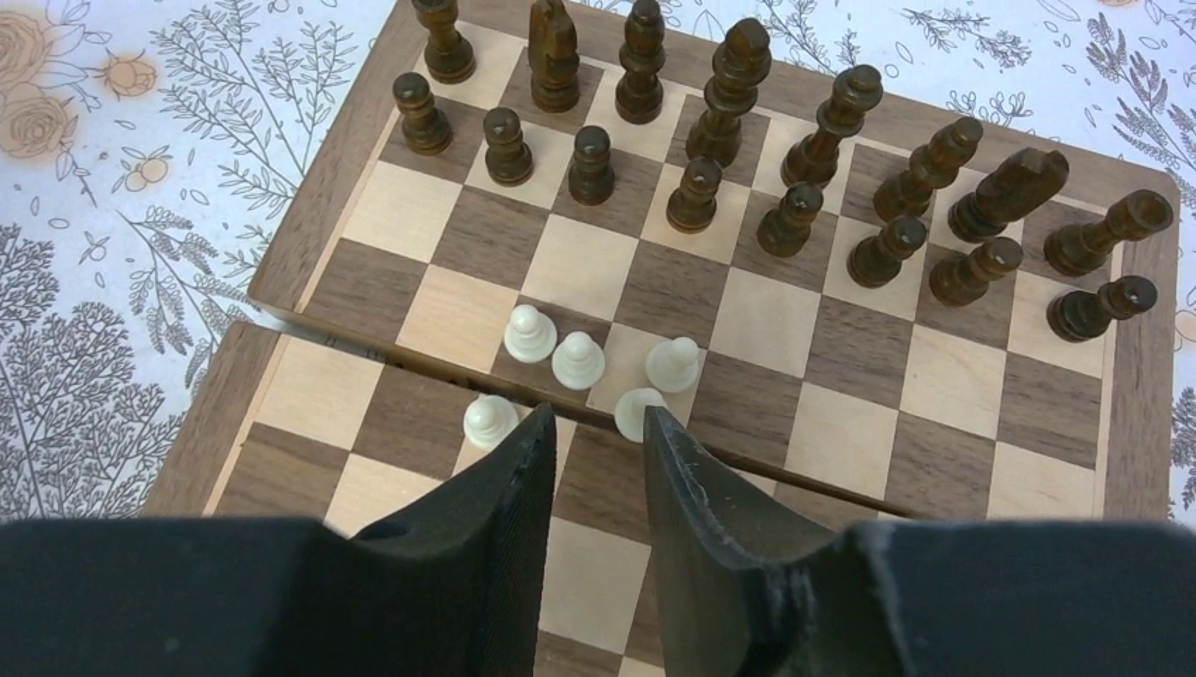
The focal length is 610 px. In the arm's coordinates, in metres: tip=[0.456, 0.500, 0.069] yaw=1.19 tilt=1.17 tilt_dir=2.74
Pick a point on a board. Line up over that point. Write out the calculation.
Board: at (846, 423)
Where the gripper would land: (597, 439)
Offset right in the picture ≈ 0.076 m
Offset up in the picture ≈ 0.004 m
Picture right, in the arm's axes = (cos(yaw), sin(yaw)) = (cos(1.19), sin(1.19)) = (0.372, 0.928)
Picture up, in the arm's axes = (-sin(yaw), cos(yaw)) = (-0.928, 0.372)
Move = offset right × picture right + offset up × picture up = 0.076 × (0.372, 0.928) + 0.004 × (-0.928, 0.372) = (0.025, 0.072) m
Goal = tip + move = (0.456, 0.500) + (0.025, 0.072) = (0.481, 0.572) m
Length of the move = √(0.025² + 0.072²) = 0.076 m
Lined up to begin with (within 0.02 m)? 0.076 ≥ 0.02, so no
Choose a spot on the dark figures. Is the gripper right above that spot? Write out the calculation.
Dark figures: at (691, 191)
Where the gripper would land: (597, 439)
Offset right in the picture ≈ 0.027 m
Offset up in the picture ≈ 0.070 m
Picture right, in the arm's axes = (cos(yaw), sin(yaw)) = (cos(1.19), sin(1.19)) = (0.372, 0.928)
Picture up, in the arm's axes = (-sin(yaw), cos(yaw)) = (-0.928, 0.372)
Move = offset right × picture right + offset up × picture up = 0.027 × (0.372, 0.928) + 0.070 × (-0.928, 0.372) = (-0.055, 0.051) m
Goal = tip + move = (0.456, 0.500) + (-0.055, 0.051) = (0.401, 0.551) m
Length of the move = √((-0.055)² + 0.051²) = 0.075 m
Lined up (within 0.02 m)? 0.075 ≥ 0.02, so no
